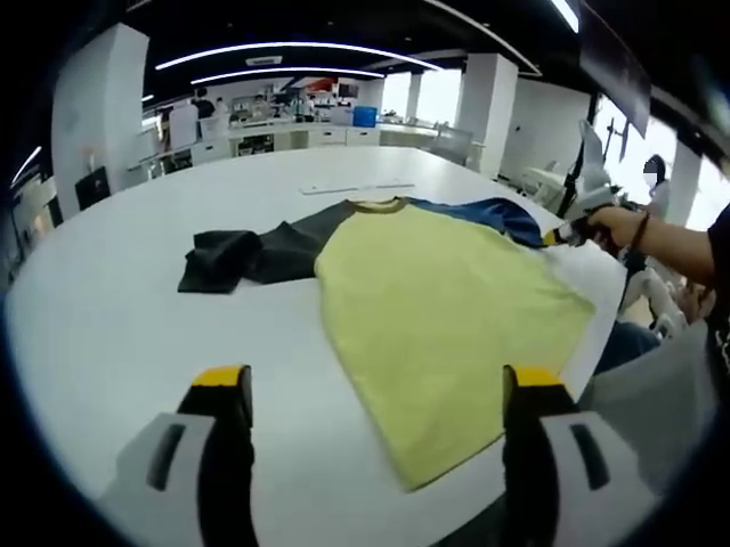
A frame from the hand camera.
The depth of the thin pale strip seen at (356, 184) is 58 cm.
The z-distance from the camera to the point at (298, 73) is 459 cm.
In the comparison between the point at (240, 347) and the point at (552, 276), the closer to the camera is the point at (240, 347).
The point at (389, 374) is at a depth of 19 cm.
